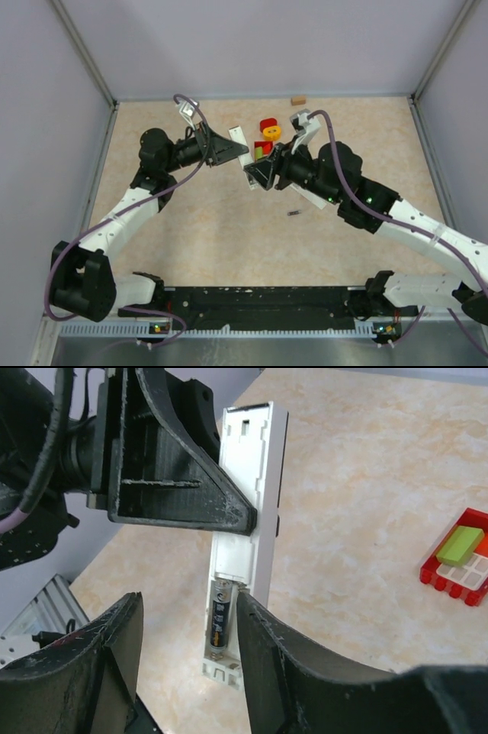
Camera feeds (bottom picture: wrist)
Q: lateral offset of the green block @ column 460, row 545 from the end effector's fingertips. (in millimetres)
right 315
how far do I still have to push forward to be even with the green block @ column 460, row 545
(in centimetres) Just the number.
17.3
